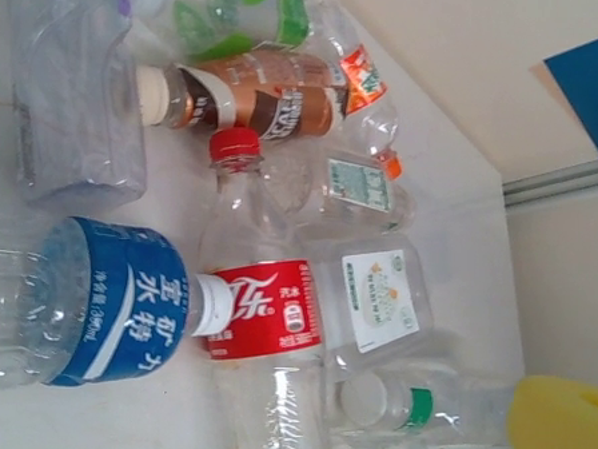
- The brown bottle @ (279, 95) and the blue label @ (134, 326): which one is farther from the gripper's fingertips?
A. the brown bottle
B. the blue label
- A.
- Need to move the gripper away from the red-labelled bottle @ (267, 356) — which way sideways should it go?
A. left
B. right
- A.
- Toward the brown bottle @ (279, 95), does the red-labelled bottle @ (267, 356) need to move up or down in the image?
A. down
B. up
- B.
